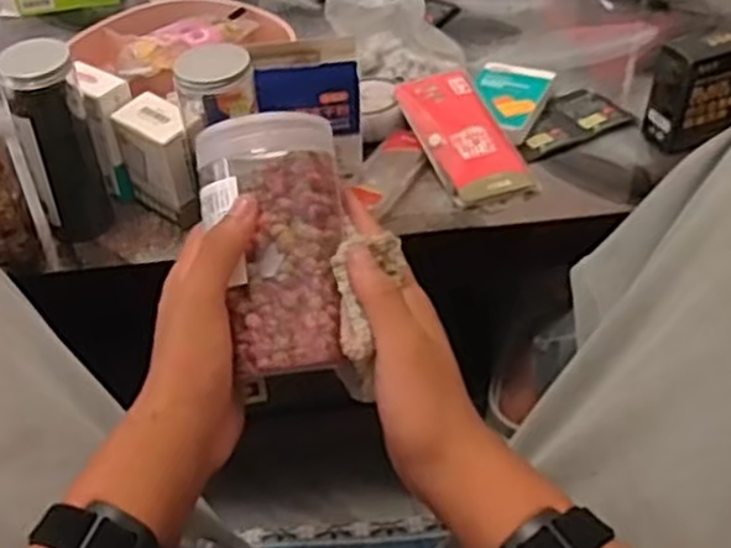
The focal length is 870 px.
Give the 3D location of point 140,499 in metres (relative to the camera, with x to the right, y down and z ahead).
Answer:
(-0.107, 0.106, 0.409)

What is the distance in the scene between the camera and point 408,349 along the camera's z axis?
1.499 ft

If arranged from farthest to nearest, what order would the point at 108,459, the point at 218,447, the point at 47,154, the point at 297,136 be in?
the point at 47,154, the point at 297,136, the point at 218,447, the point at 108,459

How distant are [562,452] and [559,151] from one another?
42.5cm

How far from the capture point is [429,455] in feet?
1.47

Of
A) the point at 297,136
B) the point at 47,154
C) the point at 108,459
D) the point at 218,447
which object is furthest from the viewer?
the point at 47,154

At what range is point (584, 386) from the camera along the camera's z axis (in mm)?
539

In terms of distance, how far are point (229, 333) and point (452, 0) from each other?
2.595 feet

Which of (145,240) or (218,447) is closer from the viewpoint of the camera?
(218,447)

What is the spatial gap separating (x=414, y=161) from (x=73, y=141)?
0.32 m

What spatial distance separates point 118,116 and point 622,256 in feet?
1.45

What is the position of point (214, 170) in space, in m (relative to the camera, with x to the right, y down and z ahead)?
(-0.089, -0.061, 0.497)

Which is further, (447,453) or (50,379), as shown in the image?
(50,379)

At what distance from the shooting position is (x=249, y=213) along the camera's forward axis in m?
0.46

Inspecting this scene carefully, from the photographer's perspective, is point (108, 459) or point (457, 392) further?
point (457, 392)

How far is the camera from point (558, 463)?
520 millimetres

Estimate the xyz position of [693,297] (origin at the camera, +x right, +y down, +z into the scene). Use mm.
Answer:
(184, 12, 520)

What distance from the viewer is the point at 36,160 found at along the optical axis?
0.73 metres

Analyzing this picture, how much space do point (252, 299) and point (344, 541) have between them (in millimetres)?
243

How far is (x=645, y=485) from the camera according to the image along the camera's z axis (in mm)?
485

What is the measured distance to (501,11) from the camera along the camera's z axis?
1087 millimetres

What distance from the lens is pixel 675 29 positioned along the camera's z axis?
1.06 m

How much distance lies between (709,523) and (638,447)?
0.05m
